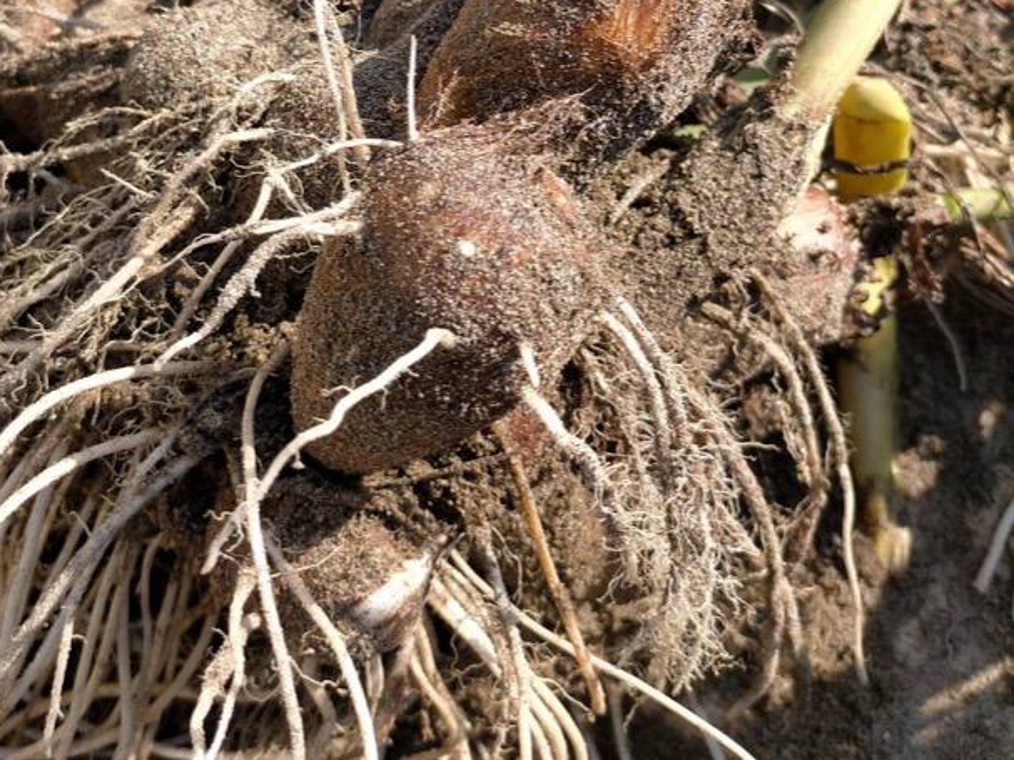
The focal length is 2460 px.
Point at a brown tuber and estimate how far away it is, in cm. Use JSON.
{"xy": [450, 279], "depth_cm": 45.5}
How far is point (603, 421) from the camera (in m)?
0.522
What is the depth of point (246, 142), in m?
0.530
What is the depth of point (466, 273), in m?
0.454
